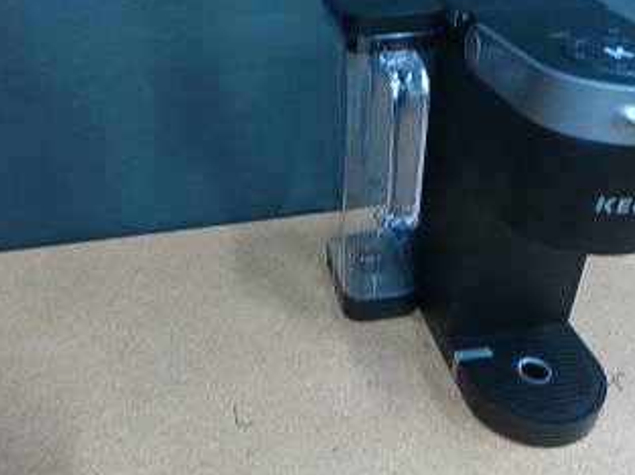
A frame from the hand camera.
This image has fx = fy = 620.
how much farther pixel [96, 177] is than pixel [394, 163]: 24.1 centimeters
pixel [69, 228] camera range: 74.4 centimeters
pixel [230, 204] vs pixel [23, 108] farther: pixel [230, 204]
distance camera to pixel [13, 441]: 51.6 centimeters
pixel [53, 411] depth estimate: 54.1 centimeters
